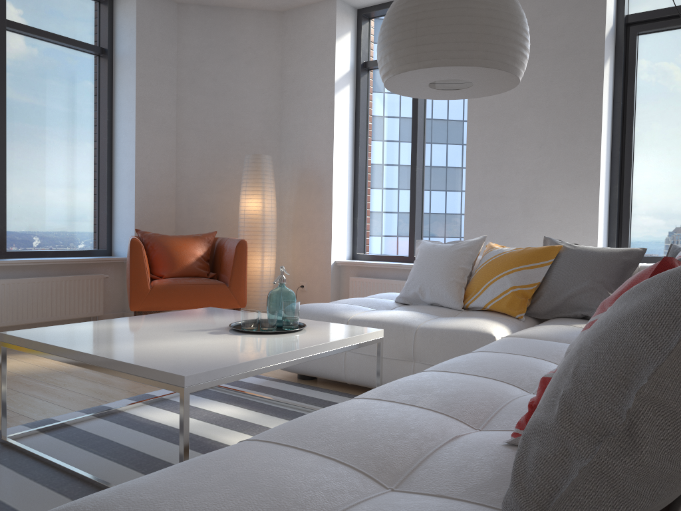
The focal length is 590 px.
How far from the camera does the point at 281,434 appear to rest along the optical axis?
1281 millimetres

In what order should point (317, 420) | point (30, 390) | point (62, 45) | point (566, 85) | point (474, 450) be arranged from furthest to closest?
1. point (62, 45)
2. point (566, 85)
3. point (30, 390)
4. point (317, 420)
5. point (474, 450)

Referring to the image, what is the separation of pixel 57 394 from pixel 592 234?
11.5 ft

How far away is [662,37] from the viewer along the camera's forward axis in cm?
428

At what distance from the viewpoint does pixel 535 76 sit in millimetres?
4349

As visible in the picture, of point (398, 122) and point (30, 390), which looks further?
point (398, 122)

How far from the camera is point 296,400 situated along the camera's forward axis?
2.96m

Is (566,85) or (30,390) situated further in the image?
(566,85)

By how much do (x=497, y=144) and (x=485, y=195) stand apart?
15.7 inches

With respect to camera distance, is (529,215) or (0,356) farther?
(529,215)

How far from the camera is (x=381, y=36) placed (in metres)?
2.29

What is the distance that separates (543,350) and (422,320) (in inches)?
34.3

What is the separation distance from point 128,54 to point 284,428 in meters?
4.88

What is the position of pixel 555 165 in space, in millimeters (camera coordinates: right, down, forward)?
(1560, -653, 4276)

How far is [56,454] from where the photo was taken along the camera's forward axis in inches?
86.6

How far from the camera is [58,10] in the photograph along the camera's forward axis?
5.12 m

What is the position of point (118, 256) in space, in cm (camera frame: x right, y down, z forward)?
(-204, 1, 543)

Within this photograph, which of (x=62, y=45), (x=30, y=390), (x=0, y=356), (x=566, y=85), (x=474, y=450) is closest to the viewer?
(x=474, y=450)

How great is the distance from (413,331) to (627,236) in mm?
2366

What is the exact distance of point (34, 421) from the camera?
2606 millimetres

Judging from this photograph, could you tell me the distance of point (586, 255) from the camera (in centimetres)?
314

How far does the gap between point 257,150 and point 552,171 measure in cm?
280

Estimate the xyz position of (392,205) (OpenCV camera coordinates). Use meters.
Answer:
(0.50, -0.48, 5.61)
